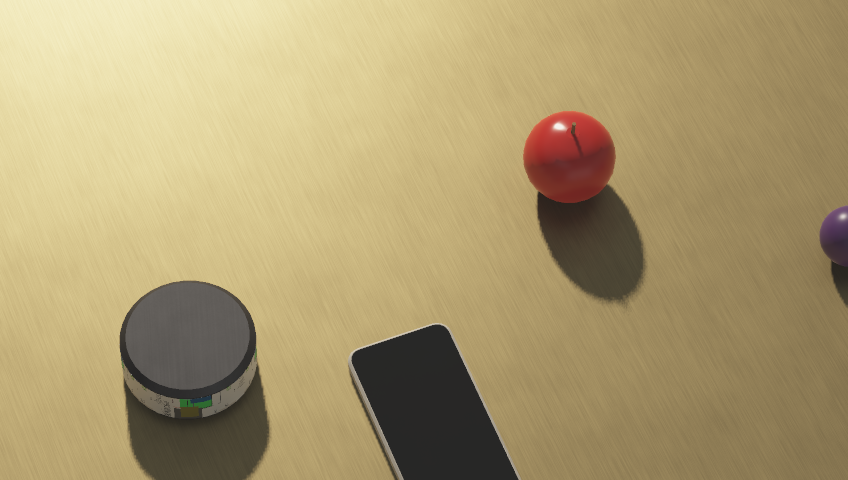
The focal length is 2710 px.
the can at (188, 349) depth estimate: 5.5 feet
line length the can at (188, 349) to pixel (98, 446): 0.3 feet
pixel (614, 150) to pixel (265, 380) dist: 0.9 feet
distance from pixel (717, 423) to pixel (500, 447): 0.5 feet
pixel (614, 150) distance to camera: 5.8 feet
